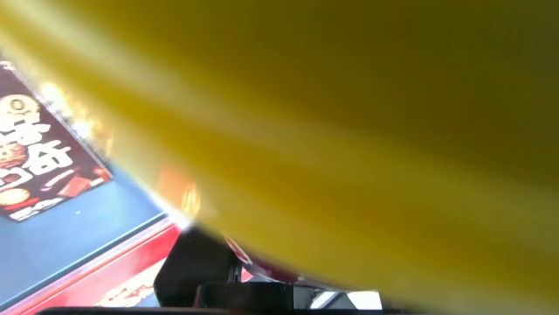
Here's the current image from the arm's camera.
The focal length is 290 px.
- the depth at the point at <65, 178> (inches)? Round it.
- The depth is 10 in.
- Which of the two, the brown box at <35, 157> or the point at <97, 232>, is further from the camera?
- The point at <97, 232> is more distant.
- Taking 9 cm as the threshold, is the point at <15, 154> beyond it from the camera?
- yes
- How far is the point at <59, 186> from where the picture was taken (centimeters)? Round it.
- Approximately 26 cm.
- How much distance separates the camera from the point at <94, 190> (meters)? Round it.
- Estimated at 0.29 m.
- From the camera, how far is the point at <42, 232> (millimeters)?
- 263 mm or so.
